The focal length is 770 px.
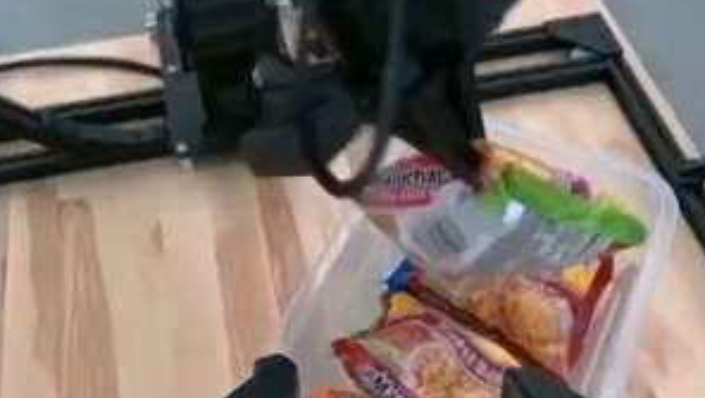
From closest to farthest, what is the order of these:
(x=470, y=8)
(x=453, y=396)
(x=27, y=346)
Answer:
(x=470, y=8)
(x=453, y=396)
(x=27, y=346)

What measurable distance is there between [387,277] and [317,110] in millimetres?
178

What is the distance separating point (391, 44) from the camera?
0.340 metres

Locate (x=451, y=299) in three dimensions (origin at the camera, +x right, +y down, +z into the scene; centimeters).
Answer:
(6.2, 6.3, 48.4)

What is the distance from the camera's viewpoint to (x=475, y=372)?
1.523ft

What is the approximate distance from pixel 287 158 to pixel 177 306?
328mm

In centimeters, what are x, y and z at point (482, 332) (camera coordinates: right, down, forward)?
(8.2, 8.6, 49.1)

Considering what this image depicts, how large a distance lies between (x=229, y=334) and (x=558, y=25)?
0.468 m

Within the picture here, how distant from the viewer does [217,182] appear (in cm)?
71.5

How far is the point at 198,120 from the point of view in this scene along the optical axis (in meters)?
0.725

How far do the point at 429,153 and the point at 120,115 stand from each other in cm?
44.2

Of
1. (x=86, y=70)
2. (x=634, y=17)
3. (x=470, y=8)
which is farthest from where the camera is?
(x=634, y=17)

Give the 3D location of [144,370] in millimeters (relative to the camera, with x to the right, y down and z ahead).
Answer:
(-163, 134, 593)

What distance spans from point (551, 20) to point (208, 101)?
375 mm

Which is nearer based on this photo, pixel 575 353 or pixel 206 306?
pixel 575 353

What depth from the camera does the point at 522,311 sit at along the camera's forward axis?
50.9 cm

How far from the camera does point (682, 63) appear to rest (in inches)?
82.10

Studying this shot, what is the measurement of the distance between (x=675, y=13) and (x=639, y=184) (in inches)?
75.51

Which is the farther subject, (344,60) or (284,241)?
(284,241)

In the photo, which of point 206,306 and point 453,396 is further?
point 206,306

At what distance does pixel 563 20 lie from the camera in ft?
2.696

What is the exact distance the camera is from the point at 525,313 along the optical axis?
509 millimetres

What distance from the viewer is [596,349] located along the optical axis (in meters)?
0.481
